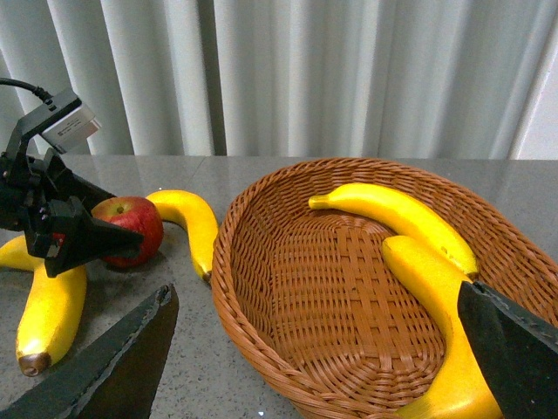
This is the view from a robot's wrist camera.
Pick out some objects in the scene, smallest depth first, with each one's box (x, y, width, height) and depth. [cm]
1. yellow banana: [382, 236, 120, 183], 18.9 cm
2. yellow banana: [0, 236, 86, 140], 25.0 cm
3. brown wicker basket: [212, 158, 346, 261], 30.5 cm
4. yellow banana: [309, 183, 168, 92], 37.1 cm
5. yellow banana: [146, 190, 73, 92], 39.2 cm

